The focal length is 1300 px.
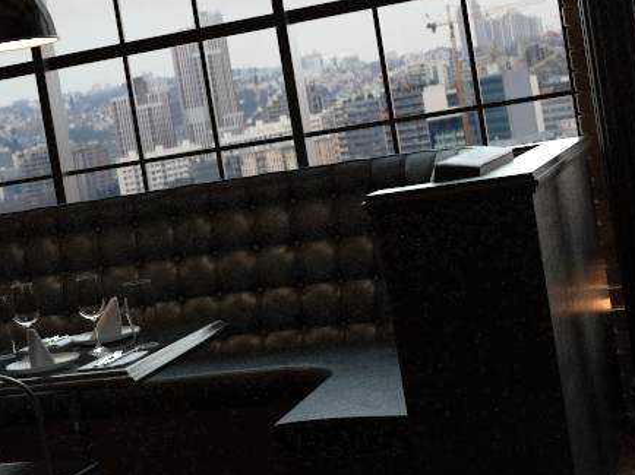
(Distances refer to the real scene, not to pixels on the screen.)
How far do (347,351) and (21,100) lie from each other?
2339 millimetres

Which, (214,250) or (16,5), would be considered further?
(214,250)

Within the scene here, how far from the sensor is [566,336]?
3.78 metres

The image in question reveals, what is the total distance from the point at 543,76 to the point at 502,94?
187mm

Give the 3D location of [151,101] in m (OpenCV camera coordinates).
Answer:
(-0.79, -0.64, 6.08)

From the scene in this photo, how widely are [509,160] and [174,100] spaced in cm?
225

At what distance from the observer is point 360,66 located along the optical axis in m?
5.78

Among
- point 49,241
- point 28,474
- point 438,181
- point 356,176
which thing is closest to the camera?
point 438,181

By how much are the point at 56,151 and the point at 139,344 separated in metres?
2.28

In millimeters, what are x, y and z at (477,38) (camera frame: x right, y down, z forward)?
(688, -859, 5631)

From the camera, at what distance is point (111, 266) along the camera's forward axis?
219 inches

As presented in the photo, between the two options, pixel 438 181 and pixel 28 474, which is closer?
pixel 438 181

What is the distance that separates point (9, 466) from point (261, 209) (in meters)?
1.73

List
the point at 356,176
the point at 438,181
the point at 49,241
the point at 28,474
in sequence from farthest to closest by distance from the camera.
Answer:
the point at 49,241
the point at 356,176
the point at 28,474
the point at 438,181

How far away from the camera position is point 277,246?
535cm

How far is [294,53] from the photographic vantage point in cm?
584

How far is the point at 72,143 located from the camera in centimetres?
621

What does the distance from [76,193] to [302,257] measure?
1475 millimetres

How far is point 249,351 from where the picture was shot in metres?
5.32

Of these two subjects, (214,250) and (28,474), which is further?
(214,250)

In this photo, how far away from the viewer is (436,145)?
5.74 m

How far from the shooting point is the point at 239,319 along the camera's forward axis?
5366mm

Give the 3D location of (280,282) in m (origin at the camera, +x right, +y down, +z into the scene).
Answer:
(-0.16, 0.19, 5.33)
